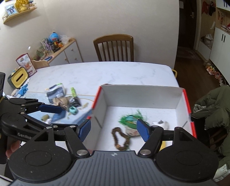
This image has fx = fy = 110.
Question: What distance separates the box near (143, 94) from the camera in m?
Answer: 0.349

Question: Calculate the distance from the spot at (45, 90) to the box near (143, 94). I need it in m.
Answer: 0.461

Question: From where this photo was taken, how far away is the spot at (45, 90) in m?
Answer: 0.463

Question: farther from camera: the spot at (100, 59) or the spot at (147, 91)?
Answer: spot at (100, 59)

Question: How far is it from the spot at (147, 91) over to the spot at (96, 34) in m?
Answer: 1.148

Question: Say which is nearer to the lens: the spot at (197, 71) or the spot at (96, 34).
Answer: spot at (96, 34)

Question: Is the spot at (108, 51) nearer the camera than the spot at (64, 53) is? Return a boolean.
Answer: false

